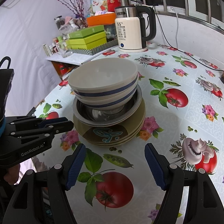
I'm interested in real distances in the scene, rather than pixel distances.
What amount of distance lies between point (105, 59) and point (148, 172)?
222mm

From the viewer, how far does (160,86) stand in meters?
0.266

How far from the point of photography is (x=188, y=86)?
0.817ft

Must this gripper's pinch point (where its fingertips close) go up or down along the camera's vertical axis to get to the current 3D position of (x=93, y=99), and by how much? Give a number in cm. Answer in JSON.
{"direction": "up", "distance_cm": 6.0}

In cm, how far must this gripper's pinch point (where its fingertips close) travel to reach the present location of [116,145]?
5.1

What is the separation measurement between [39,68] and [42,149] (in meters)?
1.112

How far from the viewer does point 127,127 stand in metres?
0.176

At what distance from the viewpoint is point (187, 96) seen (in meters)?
0.230

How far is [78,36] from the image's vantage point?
462 millimetres

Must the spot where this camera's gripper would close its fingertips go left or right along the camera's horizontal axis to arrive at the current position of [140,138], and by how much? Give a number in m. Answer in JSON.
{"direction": "right", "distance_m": 0.050}

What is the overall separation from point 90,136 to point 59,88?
276 millimetres

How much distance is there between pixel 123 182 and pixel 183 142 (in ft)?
0.442

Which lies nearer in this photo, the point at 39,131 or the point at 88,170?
the point at 39,131

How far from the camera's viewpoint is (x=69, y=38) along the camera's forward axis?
0.552m

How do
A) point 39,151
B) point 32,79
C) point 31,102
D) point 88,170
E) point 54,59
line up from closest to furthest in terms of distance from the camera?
point 39,151 → point 88,170 → point 54,59 → point 32,79 → point 31,102

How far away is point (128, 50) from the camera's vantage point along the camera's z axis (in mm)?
431

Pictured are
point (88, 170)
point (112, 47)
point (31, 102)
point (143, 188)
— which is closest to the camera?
point (143, 188)

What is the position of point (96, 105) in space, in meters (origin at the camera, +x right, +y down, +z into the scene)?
(-0.021, -0.009, 0.145)

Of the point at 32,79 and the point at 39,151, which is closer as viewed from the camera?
the point at 39,151

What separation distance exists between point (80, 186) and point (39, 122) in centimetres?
13.7

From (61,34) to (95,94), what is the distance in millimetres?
970

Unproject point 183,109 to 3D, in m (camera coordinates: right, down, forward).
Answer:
(0.169, -0.008, 0.208)

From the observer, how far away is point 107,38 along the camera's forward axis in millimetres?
545

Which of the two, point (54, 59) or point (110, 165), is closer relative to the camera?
point (110, 165)

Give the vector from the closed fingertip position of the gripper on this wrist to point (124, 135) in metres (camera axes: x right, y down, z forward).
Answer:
(0.015, -0.005, 0.039)

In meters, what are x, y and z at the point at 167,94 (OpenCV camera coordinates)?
(0.142, -0.046, 0.244)

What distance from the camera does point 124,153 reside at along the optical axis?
181 mm
